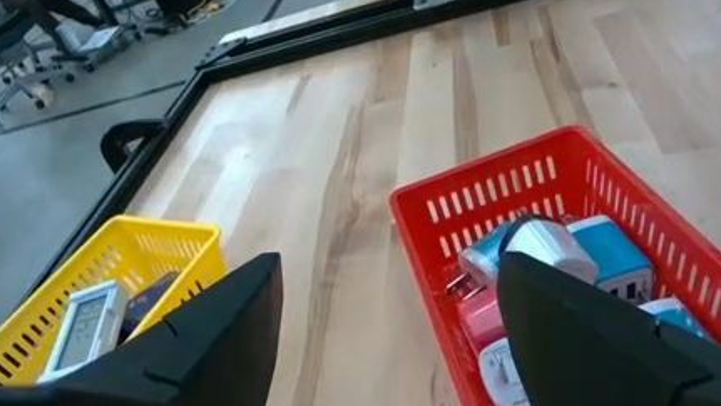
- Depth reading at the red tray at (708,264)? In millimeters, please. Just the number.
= 212
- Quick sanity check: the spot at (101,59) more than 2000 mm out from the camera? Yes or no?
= yes
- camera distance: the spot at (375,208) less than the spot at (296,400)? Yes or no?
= no
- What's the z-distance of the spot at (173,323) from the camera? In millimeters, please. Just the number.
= 73
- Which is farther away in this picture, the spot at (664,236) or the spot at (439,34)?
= spot at (439,34)
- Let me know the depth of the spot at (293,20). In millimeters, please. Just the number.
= 759
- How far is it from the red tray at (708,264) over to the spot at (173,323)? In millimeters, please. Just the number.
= 212
